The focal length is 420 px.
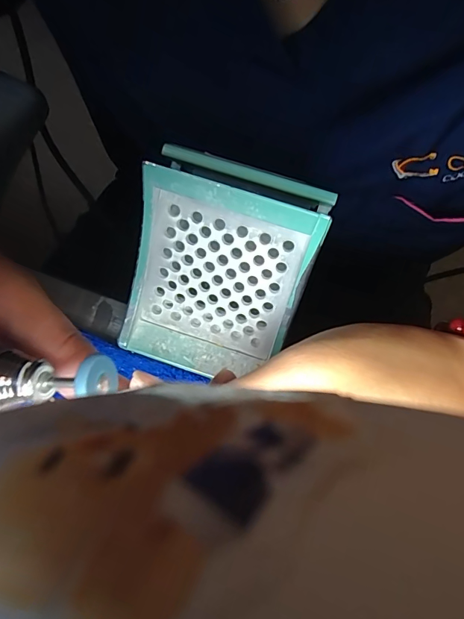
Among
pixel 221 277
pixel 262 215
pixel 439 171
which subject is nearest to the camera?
pixel 262 215

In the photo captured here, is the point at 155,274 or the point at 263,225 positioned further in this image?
the point at 155,274

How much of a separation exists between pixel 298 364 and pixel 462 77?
16.9 centimetres

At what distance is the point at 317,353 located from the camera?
129 millimetres

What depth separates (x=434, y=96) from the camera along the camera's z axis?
20.7 centimetres

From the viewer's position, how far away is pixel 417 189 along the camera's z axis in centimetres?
26.4

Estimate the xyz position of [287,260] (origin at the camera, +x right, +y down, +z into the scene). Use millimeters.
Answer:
(23, -20, 176)

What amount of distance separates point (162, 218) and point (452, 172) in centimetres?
17.8

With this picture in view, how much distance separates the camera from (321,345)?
0.132 metres

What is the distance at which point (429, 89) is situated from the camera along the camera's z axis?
0.207 m

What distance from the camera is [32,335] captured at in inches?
5.20

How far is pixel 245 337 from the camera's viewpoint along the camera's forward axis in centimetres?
19.8

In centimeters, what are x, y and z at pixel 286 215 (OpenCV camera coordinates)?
(2.0, -3.5, 15.7)

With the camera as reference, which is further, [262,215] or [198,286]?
[198,286]

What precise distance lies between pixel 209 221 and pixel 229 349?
0.204ft

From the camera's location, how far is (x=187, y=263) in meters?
0.188

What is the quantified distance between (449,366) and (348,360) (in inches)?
1.33

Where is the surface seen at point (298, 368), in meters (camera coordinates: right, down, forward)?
(0.020, 0.018, 0.126)

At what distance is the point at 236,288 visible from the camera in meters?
0.188

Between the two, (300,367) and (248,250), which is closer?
(300,367)

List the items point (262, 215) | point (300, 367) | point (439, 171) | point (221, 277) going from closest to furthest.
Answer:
1. point (300, 367)
2. point (262, 215)
3. point (221, 277)
4. point (439, 171)
